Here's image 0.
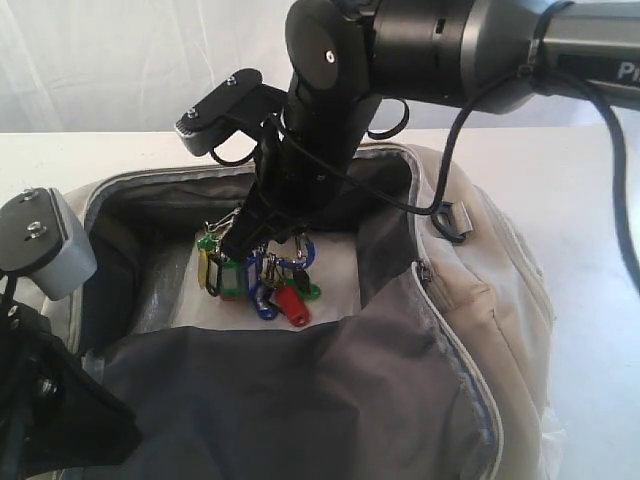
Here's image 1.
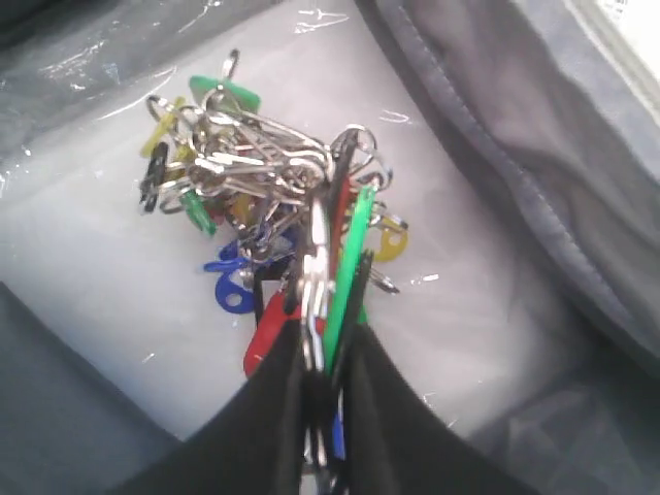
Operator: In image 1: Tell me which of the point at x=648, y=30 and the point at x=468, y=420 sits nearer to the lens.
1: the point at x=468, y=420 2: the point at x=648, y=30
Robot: 1
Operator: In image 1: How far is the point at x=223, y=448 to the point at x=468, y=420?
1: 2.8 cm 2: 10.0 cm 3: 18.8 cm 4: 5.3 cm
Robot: 3
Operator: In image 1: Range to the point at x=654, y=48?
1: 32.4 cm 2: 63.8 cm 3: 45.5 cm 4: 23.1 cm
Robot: 1
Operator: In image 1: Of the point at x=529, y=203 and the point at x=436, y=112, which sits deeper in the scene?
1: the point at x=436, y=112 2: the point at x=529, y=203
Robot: 1
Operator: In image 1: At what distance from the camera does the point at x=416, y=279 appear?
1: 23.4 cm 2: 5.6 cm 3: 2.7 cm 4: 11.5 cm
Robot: 1
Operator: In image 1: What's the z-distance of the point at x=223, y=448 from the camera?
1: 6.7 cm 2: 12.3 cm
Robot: 1
